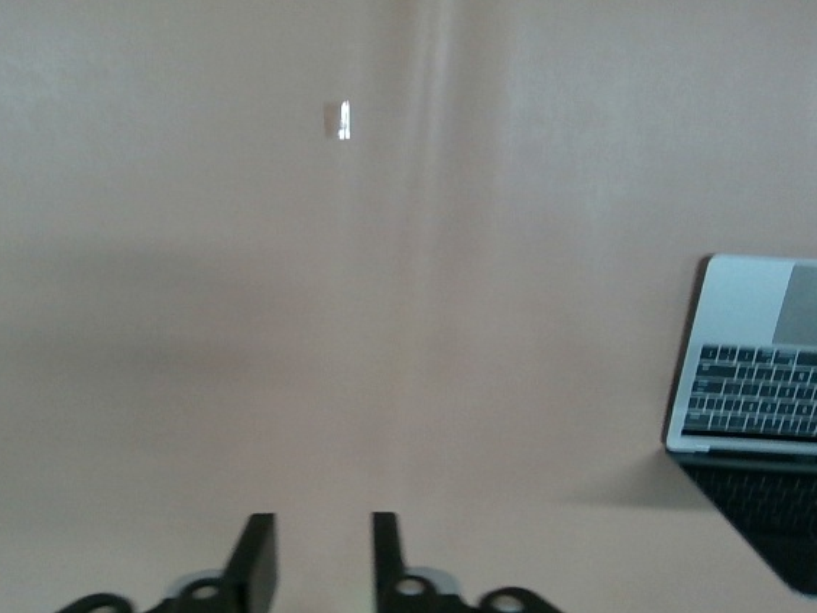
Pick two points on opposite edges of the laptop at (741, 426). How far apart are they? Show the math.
Real size ≈ 25.9 cm
Edges: (741, 256), (741, 534)
Apparent size = 534 - 256 = 278 px
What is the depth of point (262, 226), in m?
0.549
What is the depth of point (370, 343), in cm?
58.0
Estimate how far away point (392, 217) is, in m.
0.543
